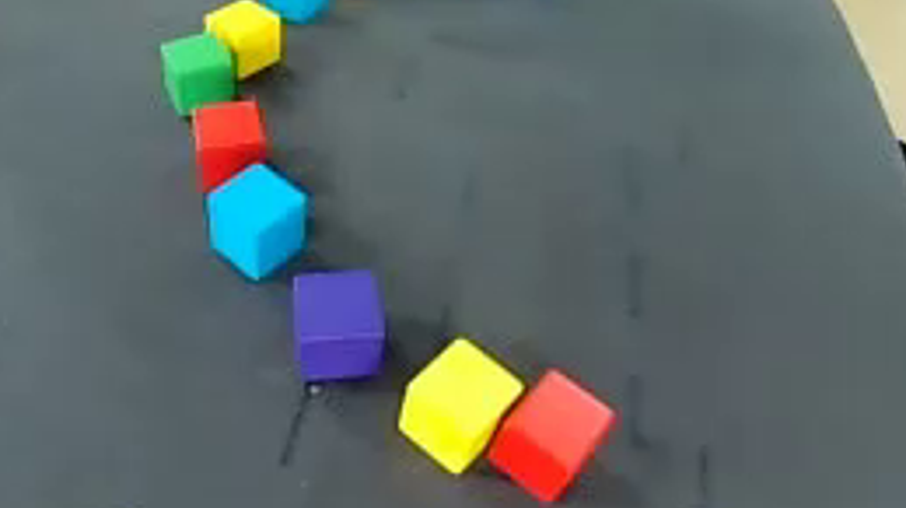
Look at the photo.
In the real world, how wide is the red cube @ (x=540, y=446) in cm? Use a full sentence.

The span of the red cube @ (x=540, y=446) from edge to edge is 2.9 cm.

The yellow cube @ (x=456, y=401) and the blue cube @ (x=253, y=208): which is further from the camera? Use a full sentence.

Checking the yellow cube @ (x=456, y=401) against the blue cube @ (x=253, y=208), the farther from the camera turns out to be the blue cube.

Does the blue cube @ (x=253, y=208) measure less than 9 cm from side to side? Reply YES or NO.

YES

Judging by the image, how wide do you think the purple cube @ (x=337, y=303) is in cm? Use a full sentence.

From the image, the width of the purple cube @ (x=337, y=303) is estimated at 3.1 cm.

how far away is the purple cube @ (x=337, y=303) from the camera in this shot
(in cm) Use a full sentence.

Seen from the camera, the purple cube @ (x=337, y=303) lies at a depth of 26.7 cm.

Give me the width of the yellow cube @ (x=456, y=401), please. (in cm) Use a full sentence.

The span of the yellow cube @ (x=456, y=401) from edge to edge is 3.1 cm.

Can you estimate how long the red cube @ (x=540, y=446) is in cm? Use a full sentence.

The physical length of the red cube @ (x=540, y=446) comes to roughly 4.2 cm.

